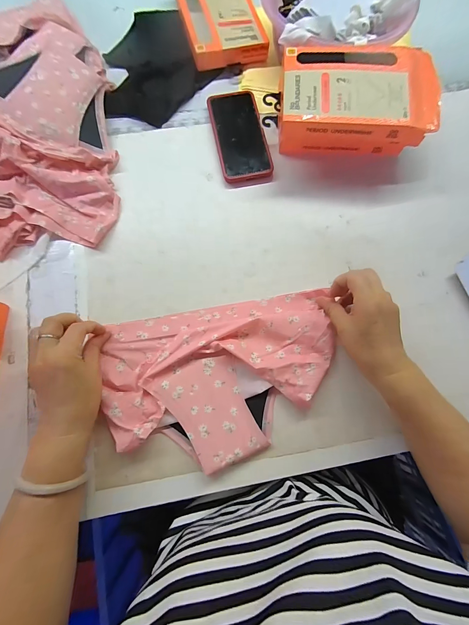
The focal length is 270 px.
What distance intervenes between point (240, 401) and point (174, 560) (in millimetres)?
162

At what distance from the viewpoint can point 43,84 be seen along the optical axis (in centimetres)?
39.8

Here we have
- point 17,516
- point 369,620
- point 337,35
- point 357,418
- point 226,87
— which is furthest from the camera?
point 226,87

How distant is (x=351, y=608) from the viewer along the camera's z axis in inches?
6.93

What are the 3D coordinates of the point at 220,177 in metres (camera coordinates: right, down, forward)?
(-0.022, -0.214, 0.434)

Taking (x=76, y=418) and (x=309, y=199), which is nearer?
(x=76, y=418)

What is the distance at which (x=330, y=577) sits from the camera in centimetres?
19.5

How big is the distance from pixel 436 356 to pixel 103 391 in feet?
1.475

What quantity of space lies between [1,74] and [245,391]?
1.905 ft

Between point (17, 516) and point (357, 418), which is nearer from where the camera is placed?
point (17, 516)

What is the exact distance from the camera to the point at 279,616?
17.8cm

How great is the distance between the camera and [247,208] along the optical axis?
42.0 cm

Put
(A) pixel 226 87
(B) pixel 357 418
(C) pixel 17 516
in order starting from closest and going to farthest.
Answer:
(C) pixel 17 516 → (B) pixel 357 418 → (A) pixel 226 87

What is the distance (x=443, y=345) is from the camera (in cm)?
39.0

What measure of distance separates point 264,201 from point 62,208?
305 mm

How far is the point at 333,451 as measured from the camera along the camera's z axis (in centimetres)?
34.8

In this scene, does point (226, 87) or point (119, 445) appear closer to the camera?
point (119, 445)

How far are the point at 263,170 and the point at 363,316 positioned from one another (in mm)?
275

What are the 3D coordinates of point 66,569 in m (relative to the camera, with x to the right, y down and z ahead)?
(-0.175, 0.268, 0.286)

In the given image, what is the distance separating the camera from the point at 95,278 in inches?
15.40

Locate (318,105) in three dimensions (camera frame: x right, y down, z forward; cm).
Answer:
(11.4, -27.9, 37.1)

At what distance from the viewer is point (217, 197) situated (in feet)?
1.398

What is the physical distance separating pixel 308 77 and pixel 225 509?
1.901 ft
